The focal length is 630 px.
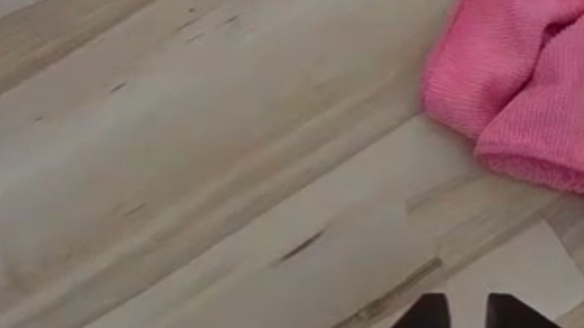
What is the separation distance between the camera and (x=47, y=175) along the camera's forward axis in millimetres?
306

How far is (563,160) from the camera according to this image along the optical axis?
247 mm

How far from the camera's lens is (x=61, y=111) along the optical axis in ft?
1.022

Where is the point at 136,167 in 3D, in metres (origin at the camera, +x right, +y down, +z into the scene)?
(-0.068, 0.003, 0.301)

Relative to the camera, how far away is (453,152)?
283 millimetres

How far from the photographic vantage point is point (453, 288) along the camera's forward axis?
27.1 centimetres

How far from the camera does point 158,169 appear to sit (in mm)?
300

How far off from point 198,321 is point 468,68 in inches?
6.37

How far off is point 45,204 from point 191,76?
0.086 metres

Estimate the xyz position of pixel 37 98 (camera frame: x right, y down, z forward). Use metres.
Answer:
(-0.113, -0.029, 0.314)

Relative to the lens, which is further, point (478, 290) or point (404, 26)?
point (404, 26)

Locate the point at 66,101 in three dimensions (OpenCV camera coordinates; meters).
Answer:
(-0.100, -0.027, 0.312)

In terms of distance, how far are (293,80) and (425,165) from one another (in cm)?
7.3

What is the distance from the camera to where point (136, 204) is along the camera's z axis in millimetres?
298

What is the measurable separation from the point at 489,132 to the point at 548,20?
2.23 inches

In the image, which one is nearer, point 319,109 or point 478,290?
point 478,290

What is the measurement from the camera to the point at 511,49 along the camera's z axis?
26.5 centimetres

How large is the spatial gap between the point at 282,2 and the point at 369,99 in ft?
0.203

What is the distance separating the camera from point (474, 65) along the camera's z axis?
10.55 inches

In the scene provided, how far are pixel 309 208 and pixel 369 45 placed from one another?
0.081 meters
